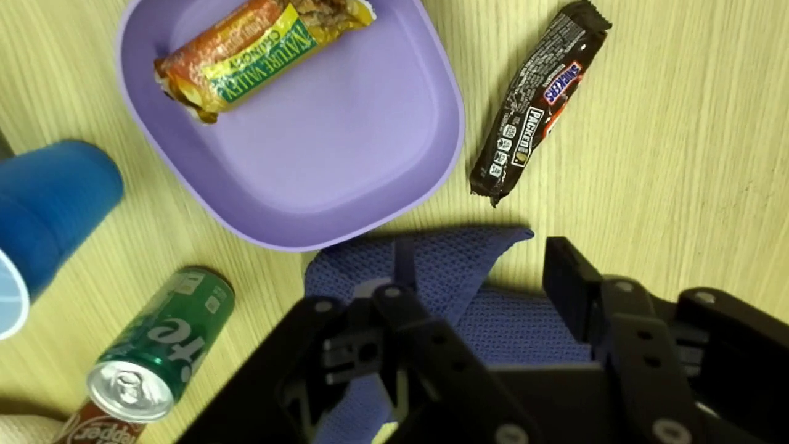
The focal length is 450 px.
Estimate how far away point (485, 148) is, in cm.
29.2
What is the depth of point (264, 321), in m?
0.389
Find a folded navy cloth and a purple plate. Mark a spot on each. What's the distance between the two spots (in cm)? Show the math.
Folded navy cloth: at (508, 328), depth ≈ 33.2 cm
Purple plate: at (345, 155), depth ≈ 30.9 cm
Offset across the image ≈ 17.1 cm
Depth offset = 33.2 - 30.9 = 2.3 cm
Distance = √(offset across the image² + depth offset²) = √(17.1² + 2.3²) = 17.3 cm
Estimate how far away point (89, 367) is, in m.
0.431
